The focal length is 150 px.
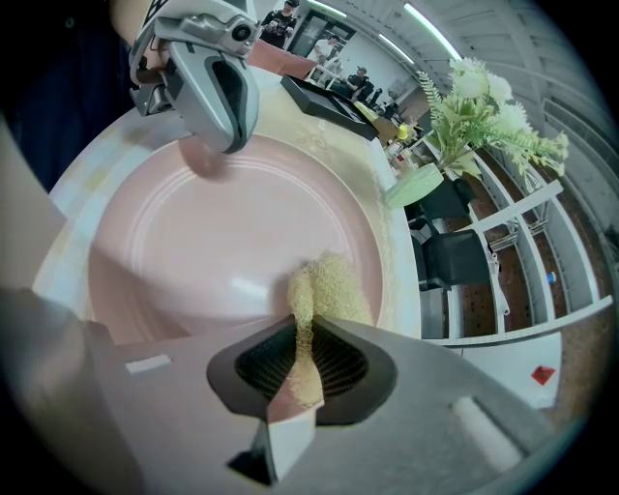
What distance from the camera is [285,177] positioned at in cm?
16.5

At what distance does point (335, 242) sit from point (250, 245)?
9.3cm

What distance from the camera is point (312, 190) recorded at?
0.573ft

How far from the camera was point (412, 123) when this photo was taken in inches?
28.87

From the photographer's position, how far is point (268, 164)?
0.507 ft

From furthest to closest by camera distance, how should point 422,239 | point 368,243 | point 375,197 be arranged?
point 422,239 → point 375,197 → point 368,243

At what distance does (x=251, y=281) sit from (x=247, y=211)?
6.6 centimetres

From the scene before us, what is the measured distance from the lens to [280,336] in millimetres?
81

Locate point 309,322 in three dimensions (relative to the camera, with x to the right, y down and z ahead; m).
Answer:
(0.003, 0.061, 0.103)

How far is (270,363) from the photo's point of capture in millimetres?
66

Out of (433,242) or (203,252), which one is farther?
(433,242)

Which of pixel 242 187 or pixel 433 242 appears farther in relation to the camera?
pixel 433 242

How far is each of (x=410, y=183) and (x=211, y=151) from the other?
315mm

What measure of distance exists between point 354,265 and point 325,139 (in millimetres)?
270

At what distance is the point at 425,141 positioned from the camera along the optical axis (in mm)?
1795

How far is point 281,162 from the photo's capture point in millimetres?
159

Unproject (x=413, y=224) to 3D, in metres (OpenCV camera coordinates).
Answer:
(0.977, -0.163, 1.146)
